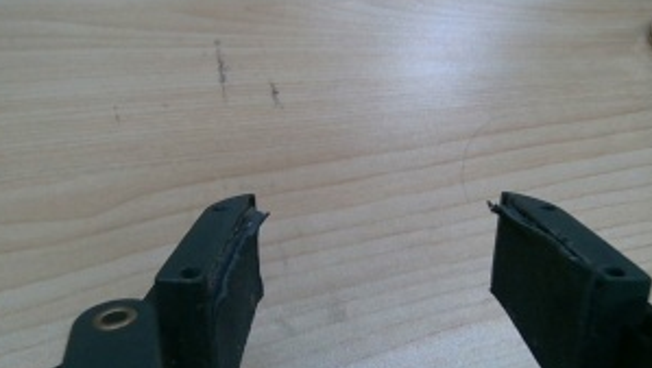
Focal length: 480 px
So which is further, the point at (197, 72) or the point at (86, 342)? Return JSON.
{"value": "point at (197, 72)"}
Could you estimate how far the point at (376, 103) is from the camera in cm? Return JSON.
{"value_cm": 20.8}
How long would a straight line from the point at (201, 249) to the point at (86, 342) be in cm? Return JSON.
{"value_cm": 2.3}
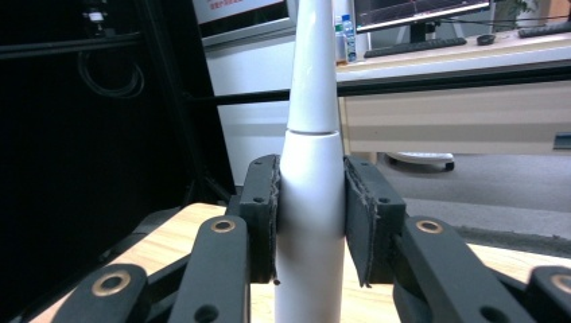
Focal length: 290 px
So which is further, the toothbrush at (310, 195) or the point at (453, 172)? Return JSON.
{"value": "point at (453, 172)"}
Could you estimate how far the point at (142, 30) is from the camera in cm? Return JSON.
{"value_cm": 121.2}
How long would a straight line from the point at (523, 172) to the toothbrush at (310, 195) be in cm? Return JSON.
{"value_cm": 188.3}
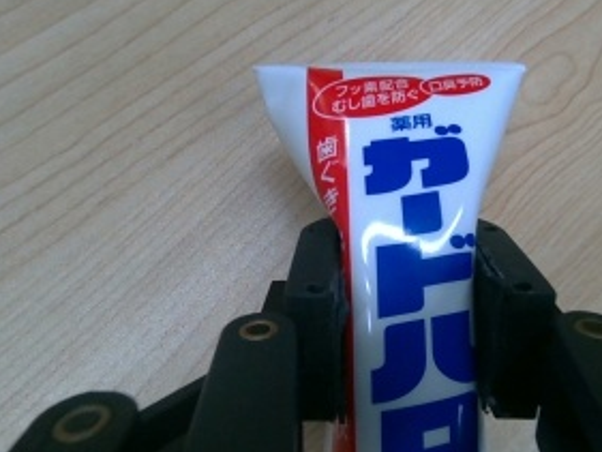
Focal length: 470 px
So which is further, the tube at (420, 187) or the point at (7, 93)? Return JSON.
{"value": "point at (7, 93)"}
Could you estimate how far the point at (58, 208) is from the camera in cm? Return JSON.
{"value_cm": 12.9}
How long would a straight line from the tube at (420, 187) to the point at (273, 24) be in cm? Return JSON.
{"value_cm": 8.8}
